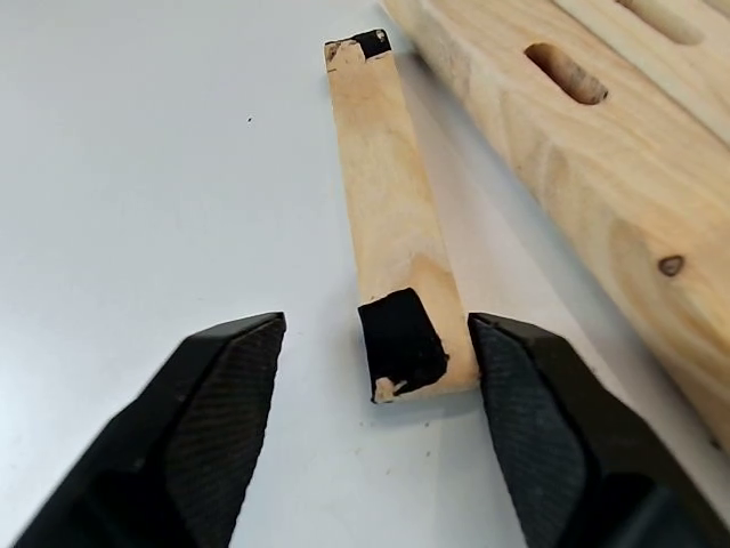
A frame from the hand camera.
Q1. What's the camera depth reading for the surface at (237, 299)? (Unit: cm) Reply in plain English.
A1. About 10.7 centimeters from the camera.

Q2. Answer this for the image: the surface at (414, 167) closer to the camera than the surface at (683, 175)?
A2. nope

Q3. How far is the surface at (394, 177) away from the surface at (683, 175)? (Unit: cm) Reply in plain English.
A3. I'd say 6.7 centimeters.

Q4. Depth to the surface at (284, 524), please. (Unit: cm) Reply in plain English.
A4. The camera is 7.7 centimeters from the surface at (284, 524).

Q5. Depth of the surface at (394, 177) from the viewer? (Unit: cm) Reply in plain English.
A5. Roughly 10.1 centimeters.

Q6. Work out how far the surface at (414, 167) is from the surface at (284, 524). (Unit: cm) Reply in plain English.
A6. Best guess: 9.7 centimeters.

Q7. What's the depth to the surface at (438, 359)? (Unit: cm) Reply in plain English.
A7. The depth is 8.3 centimeters.

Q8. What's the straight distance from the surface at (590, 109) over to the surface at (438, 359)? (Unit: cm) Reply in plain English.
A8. It comes to 7.3 centimeters.

